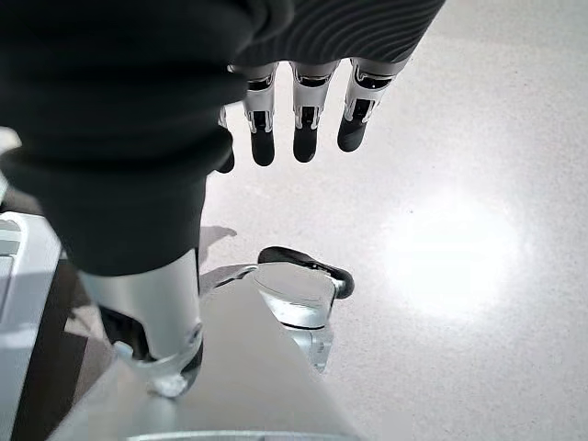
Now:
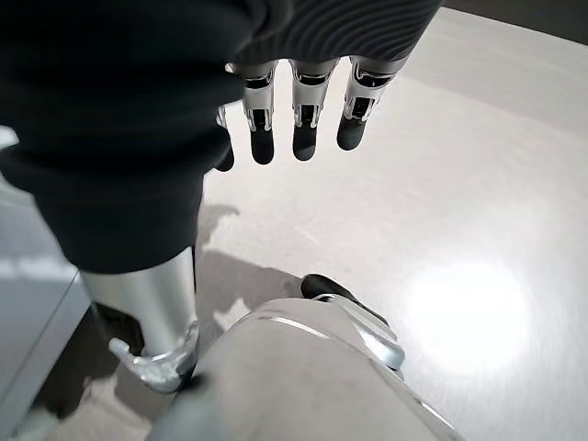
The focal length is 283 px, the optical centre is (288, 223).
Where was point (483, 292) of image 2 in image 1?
[428, 212]
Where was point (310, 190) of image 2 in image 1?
[239, 173]
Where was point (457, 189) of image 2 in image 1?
[374, 126]
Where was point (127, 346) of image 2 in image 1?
on the gripper
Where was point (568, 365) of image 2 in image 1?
[524, 250]
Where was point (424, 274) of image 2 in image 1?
[370, 215]
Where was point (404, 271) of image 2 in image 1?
[352, 219]
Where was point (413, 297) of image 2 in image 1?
[368, 239]
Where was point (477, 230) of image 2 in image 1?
[404, 156]
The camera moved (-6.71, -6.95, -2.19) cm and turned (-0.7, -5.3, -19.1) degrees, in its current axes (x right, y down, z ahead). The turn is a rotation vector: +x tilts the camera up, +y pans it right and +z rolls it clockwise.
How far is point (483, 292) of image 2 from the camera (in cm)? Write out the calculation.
In image 1: (428, 212)
Lens distortion: small
Without the rotation = (428, 212) rotated by (0.7, 5.3, 19.1) degrees = (458, 261)
Parallax in y = 261 - 292 = -31 px
Pixels from centre = 261 - 223 = 38 px
Depth = (focal length * move down - pixels from centre * move ahead) / parallax = (283 * (-6.95) - 38 * (-2.19)) / (-31) = (-1966.85 - (-83.22)) / (-31) = -1883.63 / (-31) = 60.8 cm
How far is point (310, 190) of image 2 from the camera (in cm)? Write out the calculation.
In image 1: (239, 173)
Lens distortion: small
Without the rotation = (239, 173) rotated by (0.7, 5.3, 19.1) degrees = (284, 161)
Parallax in y = 161 - 190 = -29 px
Pixels from centre = 161 - 223 = -62 px
Depth = (focal length * move down - pixels from centre * move ahead) / parallax = (283 * (-6.95) - (-62) * (-2.19)) / (-29) = (-1966.85 - 135.78) / (-29) = -2102.63 / (-29) = 72.5 cm
